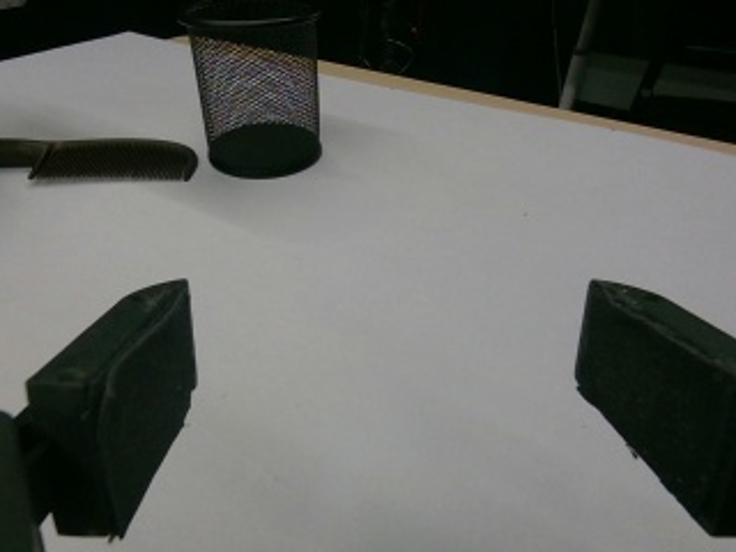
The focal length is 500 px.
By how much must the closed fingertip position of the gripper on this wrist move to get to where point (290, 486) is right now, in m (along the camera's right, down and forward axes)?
(-0.030, 0.065, 0.055)

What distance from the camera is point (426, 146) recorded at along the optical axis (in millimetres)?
382

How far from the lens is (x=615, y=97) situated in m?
1.58

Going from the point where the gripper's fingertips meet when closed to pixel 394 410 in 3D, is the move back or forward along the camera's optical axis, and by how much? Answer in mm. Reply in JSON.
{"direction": "forward", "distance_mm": 81}

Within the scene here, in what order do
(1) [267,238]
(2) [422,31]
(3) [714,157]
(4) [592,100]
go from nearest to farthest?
(1) [267,238]
(3) [714,157]
(4) [592,100]
(2) [422,31]

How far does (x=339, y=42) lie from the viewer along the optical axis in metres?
1.68

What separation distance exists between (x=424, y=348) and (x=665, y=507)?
10.0 cm

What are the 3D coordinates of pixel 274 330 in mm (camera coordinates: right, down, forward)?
(-42, 25, 225)

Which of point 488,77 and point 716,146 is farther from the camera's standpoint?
point 488,77

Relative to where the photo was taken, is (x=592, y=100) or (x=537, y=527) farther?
(x=592, y=100)

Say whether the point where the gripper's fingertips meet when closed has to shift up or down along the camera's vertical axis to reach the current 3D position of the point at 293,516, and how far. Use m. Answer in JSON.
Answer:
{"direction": "down", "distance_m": 0.071}

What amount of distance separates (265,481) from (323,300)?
3.73 inches

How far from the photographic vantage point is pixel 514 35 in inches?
65.79

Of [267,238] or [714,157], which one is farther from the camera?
[714,157]

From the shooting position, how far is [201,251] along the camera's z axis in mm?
270

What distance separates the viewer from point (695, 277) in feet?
0.87

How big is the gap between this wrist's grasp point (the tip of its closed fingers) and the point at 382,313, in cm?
12.4

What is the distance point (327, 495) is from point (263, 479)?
23 millimetres

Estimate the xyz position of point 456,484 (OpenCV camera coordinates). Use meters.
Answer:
(0.030, 0.071, 0.172)

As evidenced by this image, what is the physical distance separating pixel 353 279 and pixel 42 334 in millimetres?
146

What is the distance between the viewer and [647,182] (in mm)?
346

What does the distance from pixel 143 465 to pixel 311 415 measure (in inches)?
4.80

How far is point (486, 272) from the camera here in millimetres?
263

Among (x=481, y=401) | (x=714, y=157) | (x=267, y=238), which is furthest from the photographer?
(x=714, y=157)

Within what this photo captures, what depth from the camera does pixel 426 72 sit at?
2026 millimetres

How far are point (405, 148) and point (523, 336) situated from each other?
7.86 inches

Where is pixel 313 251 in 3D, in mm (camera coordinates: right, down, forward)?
(-30, -13, 273)
